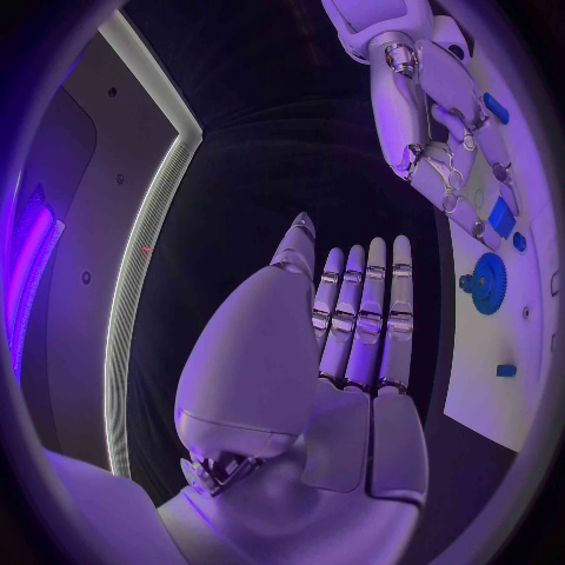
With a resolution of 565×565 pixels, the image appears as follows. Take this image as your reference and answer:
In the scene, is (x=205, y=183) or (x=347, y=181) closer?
(x=347, y=181)

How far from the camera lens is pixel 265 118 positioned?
923mm

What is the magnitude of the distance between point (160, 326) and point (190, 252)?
39.9cm

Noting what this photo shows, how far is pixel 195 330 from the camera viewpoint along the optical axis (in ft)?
2.19

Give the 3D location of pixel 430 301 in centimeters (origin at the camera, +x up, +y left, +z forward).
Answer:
(-4.9, -46.7, 39.4)

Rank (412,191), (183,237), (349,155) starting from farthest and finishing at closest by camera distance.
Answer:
(183,237) → (349,155) → (412,191)

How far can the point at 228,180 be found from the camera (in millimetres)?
856

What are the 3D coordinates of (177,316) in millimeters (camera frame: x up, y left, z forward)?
(-140, 571, 737)

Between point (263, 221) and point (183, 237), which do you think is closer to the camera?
point (263, 221)

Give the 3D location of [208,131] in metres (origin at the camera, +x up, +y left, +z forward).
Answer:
(1.233, 0.774, 1.256)

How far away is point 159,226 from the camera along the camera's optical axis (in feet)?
3.44

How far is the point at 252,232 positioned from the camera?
685mm

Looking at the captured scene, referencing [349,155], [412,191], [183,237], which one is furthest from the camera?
[183,237]

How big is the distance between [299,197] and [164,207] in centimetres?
117.3

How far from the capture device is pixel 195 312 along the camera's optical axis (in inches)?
27.28

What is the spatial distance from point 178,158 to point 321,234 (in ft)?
4.84

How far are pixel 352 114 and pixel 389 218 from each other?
0.59 m

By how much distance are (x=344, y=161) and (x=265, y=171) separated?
396 millimetres

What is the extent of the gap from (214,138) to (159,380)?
5.063ft

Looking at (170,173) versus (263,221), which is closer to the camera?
(263,221)

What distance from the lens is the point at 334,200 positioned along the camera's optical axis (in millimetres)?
591

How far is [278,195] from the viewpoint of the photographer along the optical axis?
0.69 meters

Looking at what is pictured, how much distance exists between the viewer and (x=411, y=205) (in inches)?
18.97
